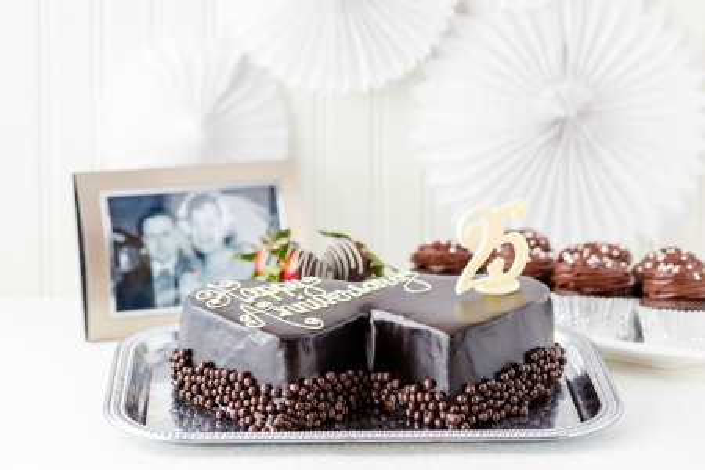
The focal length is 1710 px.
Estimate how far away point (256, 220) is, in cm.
160.8
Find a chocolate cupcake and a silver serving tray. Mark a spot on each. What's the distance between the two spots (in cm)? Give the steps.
Chocolate cupcake: at (596, 290), depth: about 147.4 cm
Silver serving tray: at (190, 423), depth: about 123.8 cm
Difference across the image: about 33.8 cm
Depth difference = 147.4 - 123.8 = 23.6 cm
Distance = sqrt(difference across the image^2 + depth difference^2) = sqrt(33.8^2 + 23.6^2) = 41.2 cm
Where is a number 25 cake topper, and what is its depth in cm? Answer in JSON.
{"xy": [488, 246], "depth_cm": 131.8}
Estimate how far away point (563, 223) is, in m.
1.673
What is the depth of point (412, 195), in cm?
170.4
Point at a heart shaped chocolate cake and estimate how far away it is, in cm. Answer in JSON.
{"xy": [370, 347], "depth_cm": 127.5}
